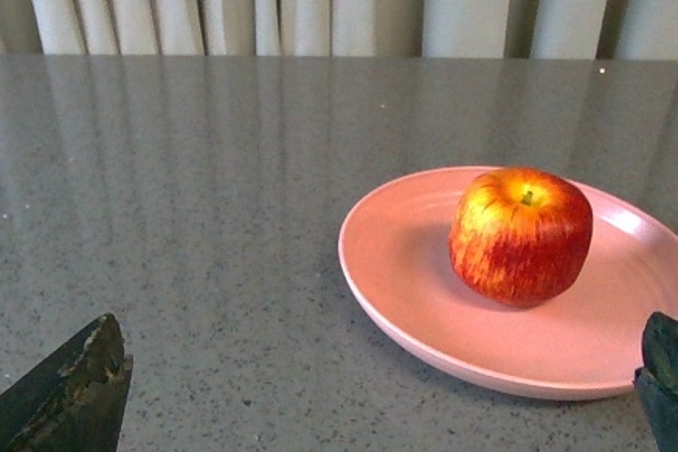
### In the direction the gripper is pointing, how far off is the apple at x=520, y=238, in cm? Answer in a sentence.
Looking down the gripper's axis, the fingertips are behind the apple at x=520, y=238 by 16.6 cm.

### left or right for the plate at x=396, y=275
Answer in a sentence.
In the photo, the plate at x=396, y=275 is found to the right of the gripper.

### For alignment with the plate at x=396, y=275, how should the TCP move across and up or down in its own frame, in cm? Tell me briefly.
Shift 3.7 cm to the right and 14.6 cm down.

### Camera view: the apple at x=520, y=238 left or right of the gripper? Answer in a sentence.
To bring the tool in line with the apple at x=520, y=238, nudge it right.

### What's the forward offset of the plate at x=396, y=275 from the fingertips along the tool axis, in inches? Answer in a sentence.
The fingertips would draw even with the plate at x=396, y=275 after a forward move of 8.0 in.

